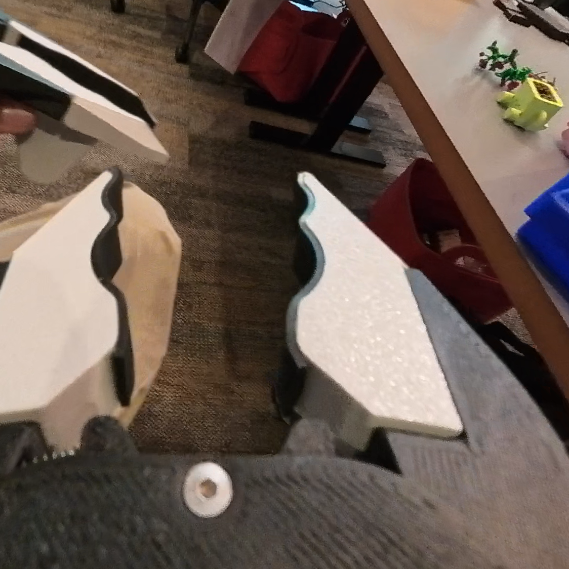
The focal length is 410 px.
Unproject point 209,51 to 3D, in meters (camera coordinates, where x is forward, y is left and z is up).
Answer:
(1.112, 0.222, 0.710)

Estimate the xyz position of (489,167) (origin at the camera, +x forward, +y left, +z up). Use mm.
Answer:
(483, -221, 136)

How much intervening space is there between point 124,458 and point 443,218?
1.513 metres

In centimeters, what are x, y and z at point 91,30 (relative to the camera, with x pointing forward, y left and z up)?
(133.8, 74.8, 99.5)

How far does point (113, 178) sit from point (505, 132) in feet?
1.891

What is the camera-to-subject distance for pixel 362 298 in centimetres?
8.8

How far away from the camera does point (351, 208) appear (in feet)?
4.710

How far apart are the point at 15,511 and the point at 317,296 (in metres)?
0.060

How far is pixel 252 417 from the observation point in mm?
937

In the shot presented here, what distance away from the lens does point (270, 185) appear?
4.350ft

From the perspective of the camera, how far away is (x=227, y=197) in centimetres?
122.1

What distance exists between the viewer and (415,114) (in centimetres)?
53.3

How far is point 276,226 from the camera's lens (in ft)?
4.090

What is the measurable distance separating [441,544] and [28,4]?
191.8cm

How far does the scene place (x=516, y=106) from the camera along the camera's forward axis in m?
0.584

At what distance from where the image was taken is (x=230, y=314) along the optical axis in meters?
1.031
